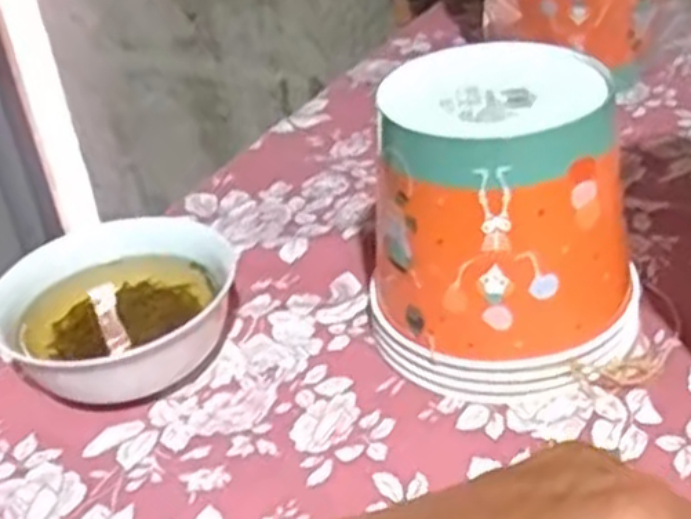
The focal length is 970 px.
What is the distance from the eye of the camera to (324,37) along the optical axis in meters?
1.17

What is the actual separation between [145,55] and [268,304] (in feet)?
2.44

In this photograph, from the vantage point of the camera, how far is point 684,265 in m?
0.63

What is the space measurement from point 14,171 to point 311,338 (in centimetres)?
97.5

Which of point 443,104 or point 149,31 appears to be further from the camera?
point 149,31

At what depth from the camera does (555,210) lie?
49.8cm

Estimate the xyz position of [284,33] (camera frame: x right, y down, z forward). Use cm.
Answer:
(-7.4, -27.6, 118.5)

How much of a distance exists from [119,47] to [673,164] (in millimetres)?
812

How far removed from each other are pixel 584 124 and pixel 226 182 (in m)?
0.39

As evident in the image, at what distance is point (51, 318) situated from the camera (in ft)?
2.00

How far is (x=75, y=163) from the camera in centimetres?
150.5

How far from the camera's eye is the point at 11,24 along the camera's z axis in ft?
4.54

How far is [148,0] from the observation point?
4.079 feet

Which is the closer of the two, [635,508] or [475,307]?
[635,508]

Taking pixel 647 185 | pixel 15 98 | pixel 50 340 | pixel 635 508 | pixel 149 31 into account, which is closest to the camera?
pixel 635 508

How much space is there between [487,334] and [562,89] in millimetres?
143

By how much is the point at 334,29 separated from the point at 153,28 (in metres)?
0.26

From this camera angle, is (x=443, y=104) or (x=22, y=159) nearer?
(x=443, y=104)

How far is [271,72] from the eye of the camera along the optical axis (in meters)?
1.23

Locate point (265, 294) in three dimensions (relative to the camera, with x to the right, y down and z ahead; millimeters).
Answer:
(-55, 24, 666)

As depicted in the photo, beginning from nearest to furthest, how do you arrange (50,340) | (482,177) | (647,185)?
(482,177), (50,340), (647,185)

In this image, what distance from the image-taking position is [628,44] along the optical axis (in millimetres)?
838

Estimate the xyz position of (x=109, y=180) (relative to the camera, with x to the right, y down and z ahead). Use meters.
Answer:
(-0.354, -0.119, 1.462)
